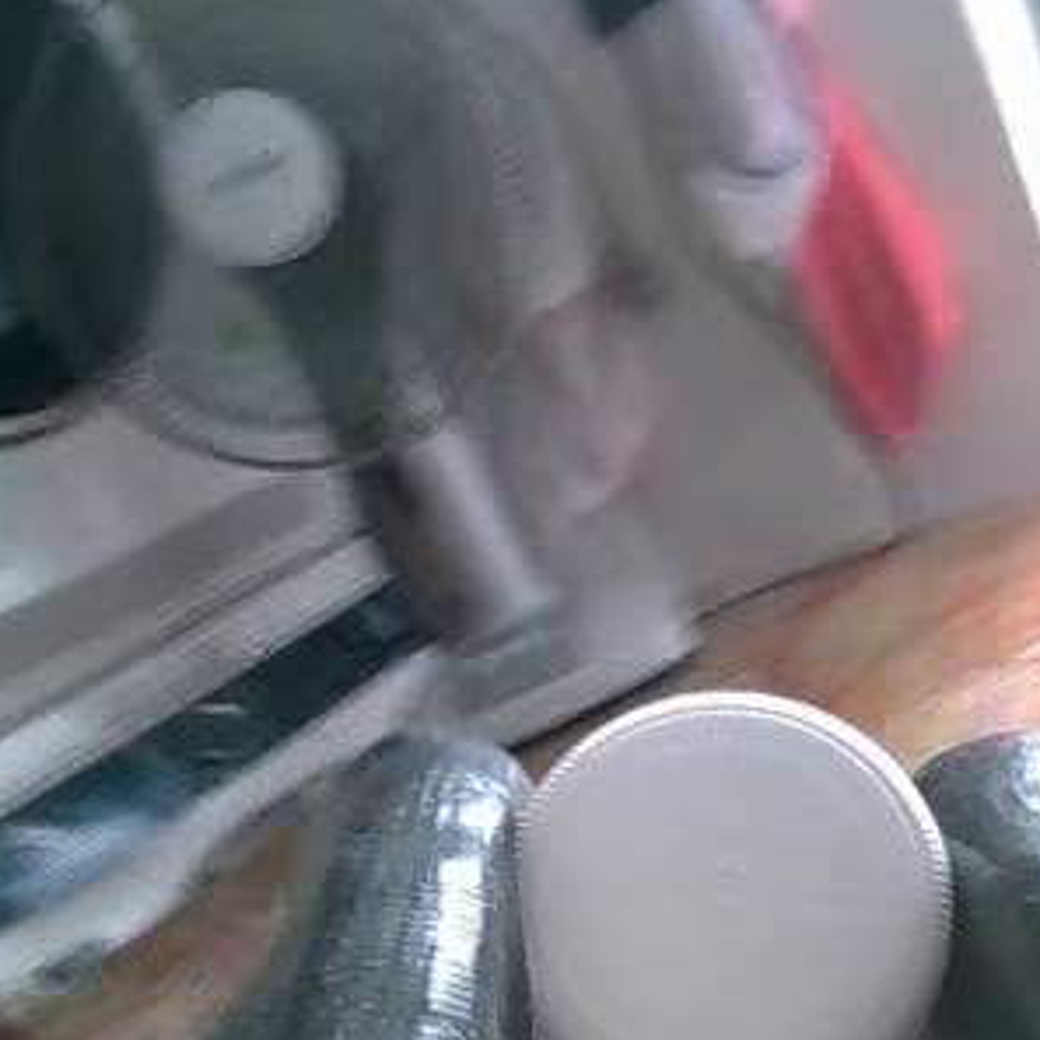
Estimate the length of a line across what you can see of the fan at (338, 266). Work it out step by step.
True span ~ 32.2 cm
Opposite edges: (217, 454), (492, 32)
Span in pixels = sqrt((492 - 217)**2 + (454 - 32)**2) = 504 px
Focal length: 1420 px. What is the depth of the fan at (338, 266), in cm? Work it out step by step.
Depth = focal length * true span / span in pixels = 1420 * 32.2 / 504 = 90.7 cm
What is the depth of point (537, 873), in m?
0.088
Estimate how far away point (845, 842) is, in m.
0.087
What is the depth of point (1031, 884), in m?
0.079
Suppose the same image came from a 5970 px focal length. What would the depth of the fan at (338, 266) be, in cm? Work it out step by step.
Depth = focal length * true span / span in pixels = 5970 * 32.2 / 504 = 381.4 cm
